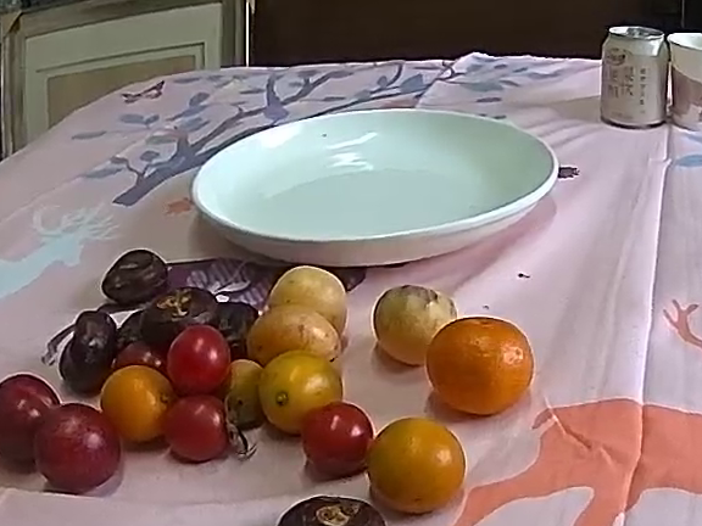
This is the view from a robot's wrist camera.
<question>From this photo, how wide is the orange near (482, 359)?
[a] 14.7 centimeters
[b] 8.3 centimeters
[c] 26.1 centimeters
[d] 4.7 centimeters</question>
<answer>[d]</answer>
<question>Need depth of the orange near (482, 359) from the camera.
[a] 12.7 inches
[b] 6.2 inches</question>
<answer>[a]</answer>
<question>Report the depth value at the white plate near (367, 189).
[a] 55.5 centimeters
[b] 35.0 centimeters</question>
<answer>[a]</answer>
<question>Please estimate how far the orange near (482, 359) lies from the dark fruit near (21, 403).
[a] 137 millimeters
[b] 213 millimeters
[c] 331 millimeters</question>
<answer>[b]</answer>
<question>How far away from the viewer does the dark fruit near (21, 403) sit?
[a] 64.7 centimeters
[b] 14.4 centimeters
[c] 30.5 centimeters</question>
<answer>[c]</answer>
